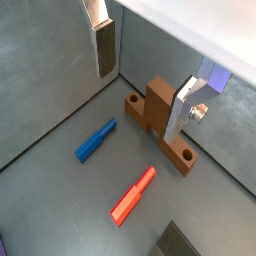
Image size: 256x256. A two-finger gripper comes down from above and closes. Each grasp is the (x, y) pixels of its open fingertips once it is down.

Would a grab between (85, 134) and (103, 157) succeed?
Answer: Yes

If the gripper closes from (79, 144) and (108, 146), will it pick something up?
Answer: No

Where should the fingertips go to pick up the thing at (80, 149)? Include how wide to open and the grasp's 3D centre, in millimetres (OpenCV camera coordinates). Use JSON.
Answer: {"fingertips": [[90, 132], [104, 152]], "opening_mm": 52, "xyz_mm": [-59, 21, 337]}

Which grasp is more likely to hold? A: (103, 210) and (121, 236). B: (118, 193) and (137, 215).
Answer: B

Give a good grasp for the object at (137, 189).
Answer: [[125, 183], [143, 207]]

